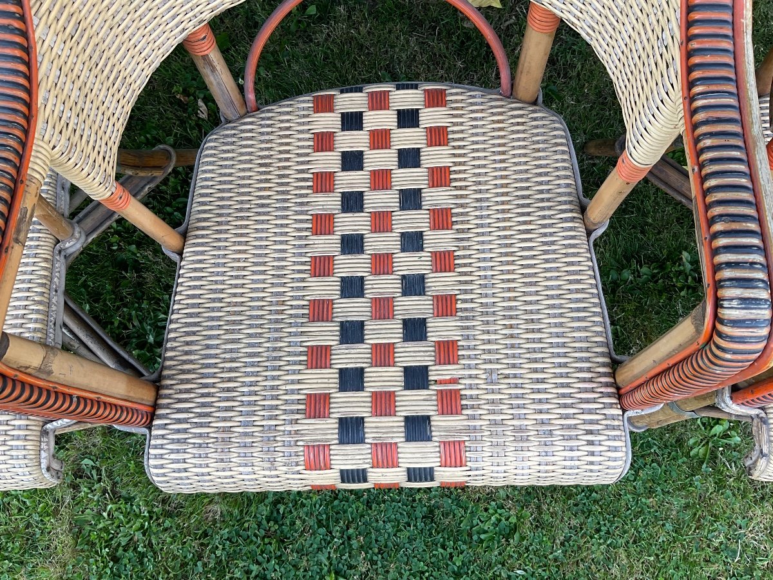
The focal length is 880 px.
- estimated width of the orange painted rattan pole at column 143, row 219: 2.3 cm
